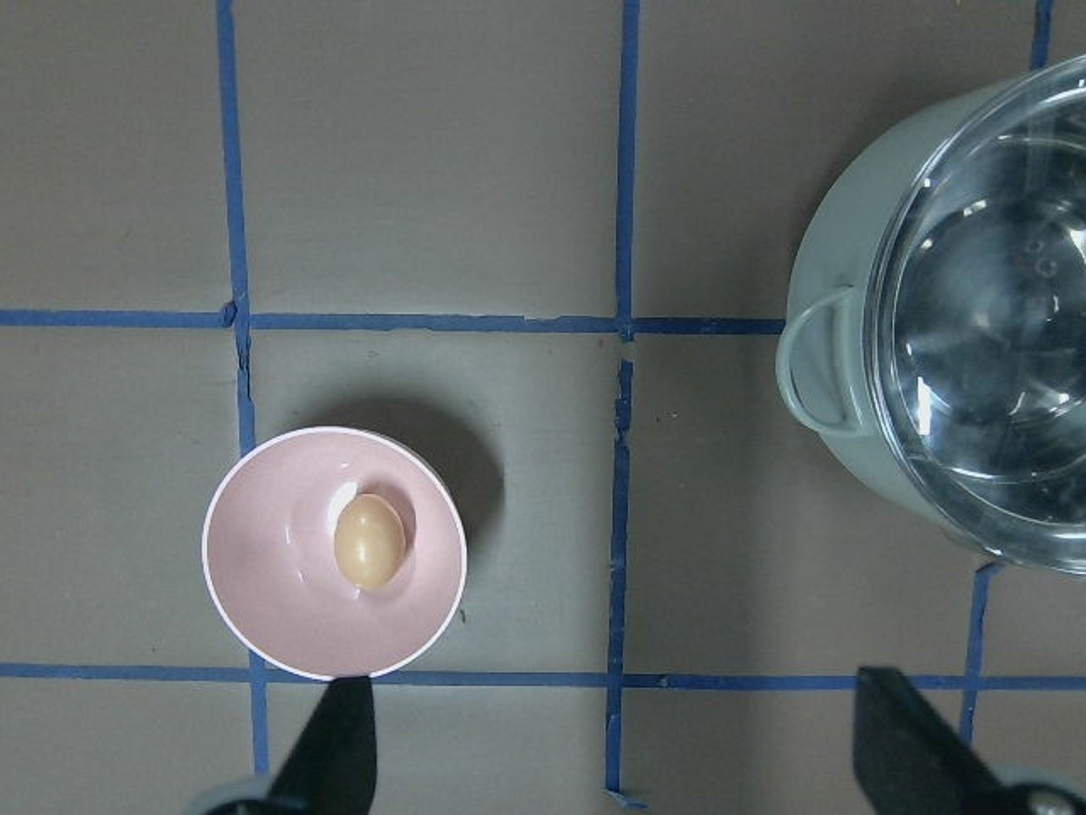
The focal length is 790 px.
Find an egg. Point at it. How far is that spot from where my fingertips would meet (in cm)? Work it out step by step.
Where the fingertips would meet: at (608, 693), depth ≈ 16.0 cm
Egg: at (369, 539), depth ≈ 47.2 cm
Ahead = object depth − fingertip depth = 47.2 − 16.0 = 31.2 cm
Right of the fingertips ≈ -11.9 cm
Down from the fingertips ≈ 2.0 cm
Straight-line distance = √(ahead² + right² + down²) = √(31.2² + (-11.9)² + 2.0²) = 33.5 cm
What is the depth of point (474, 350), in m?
0.49
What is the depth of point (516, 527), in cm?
51.2
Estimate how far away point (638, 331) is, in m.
0.49
